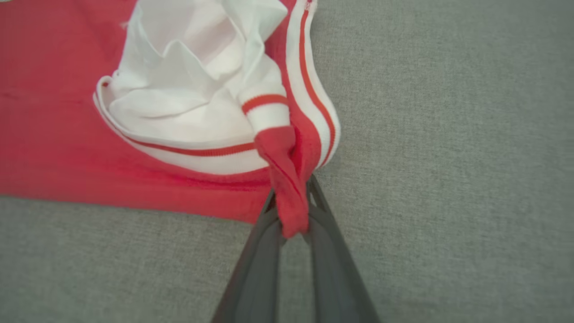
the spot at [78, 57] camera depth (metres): 0.16
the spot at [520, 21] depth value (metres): 0.17
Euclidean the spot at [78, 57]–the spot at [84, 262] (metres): 0.16
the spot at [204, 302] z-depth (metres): 0.11
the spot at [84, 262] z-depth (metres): 0.11
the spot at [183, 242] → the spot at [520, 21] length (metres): 0.30
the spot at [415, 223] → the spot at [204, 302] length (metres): 0.11
